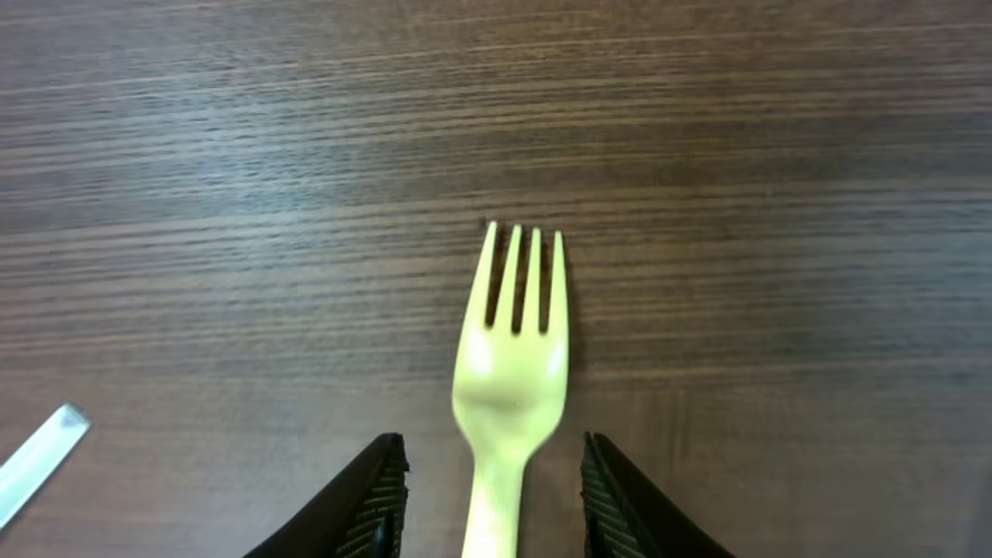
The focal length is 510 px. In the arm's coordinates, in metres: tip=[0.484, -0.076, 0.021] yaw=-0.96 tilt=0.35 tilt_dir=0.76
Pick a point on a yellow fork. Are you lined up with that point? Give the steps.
Yellow fork: pixel (512, 365)
Where the gripper would land: (497, 415)
Offset right in the image ≈ 0.003 m
Offset up in the image ≈ 0.011 m
Image right, in the arm's axes = (cos(yaw), sin(yaw)) = (cos(-0.96), sin(-0.96)) = (0.574, -0.819)
Image up, in the arm's axes = (-sin(yaw), cos(yaw)) = (0.819, 0.574)
Move = offset right · image right + offset up · image up = 0.003 · (0.574, -0.819) + 0.011 · (0.819, 0.574) = (0.011, 0.004) m
Target = tip + move = (0.484, -0.076) + (0.011, 0.004) = (0.495, -0.072) m
Distance to move = √(0.011² + 0.004²) = 0.012 m
Lined up (within 0.02 m)? 0.012 < 0.02, so yes
